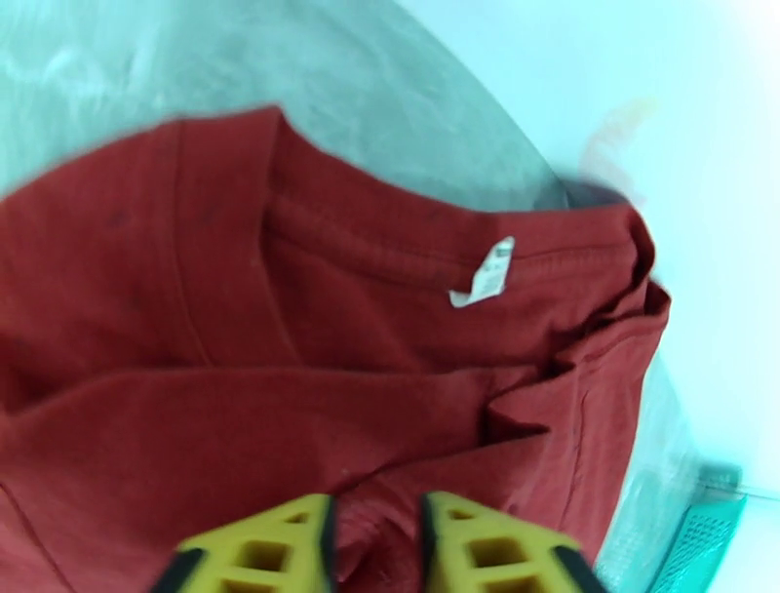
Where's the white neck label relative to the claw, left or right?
right
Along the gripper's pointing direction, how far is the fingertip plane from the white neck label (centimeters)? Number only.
6
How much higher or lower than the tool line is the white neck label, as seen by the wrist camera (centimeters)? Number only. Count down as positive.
-3
